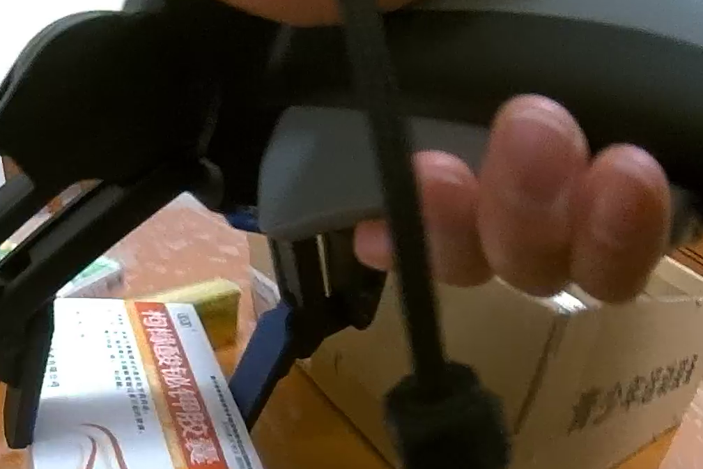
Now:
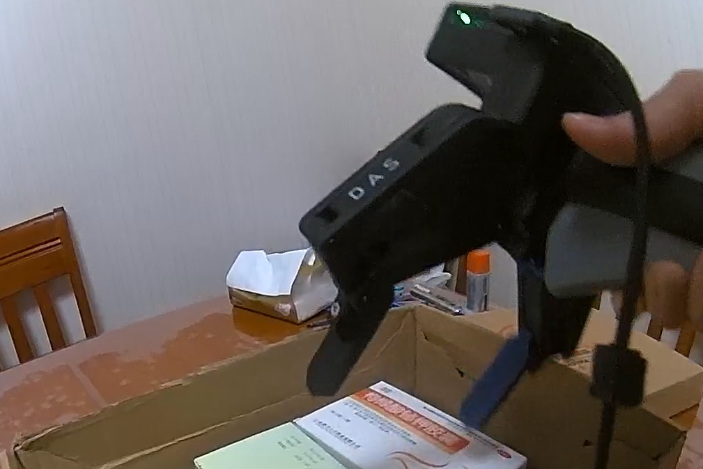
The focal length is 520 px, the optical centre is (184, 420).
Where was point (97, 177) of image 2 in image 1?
hidden
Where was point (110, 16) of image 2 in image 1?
out of view
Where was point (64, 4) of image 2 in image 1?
out of view
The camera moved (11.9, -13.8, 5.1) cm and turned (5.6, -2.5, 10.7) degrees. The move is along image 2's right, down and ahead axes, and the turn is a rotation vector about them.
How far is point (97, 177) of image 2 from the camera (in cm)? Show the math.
Match in image 1: hidden, so can't triangulate
Depth by eye ≈ 108.5 cm
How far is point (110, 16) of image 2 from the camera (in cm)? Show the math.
Match in image 1: out of view, so can't triangulate
Depth by eye ≈ 91.6 cm
